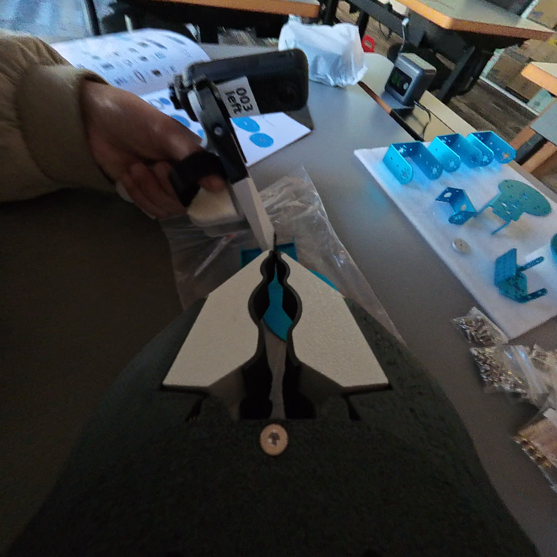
- spatial distance the point at (516,342) to the point at (341,328) (inches): 11
- measured distance the point at (555,529) to the point at (468,373) (inches): 4
- depth at the point at (538,504) (inches): 7
- farther item, the point at (555,529) vs the point at (321,318): point at (555,529)
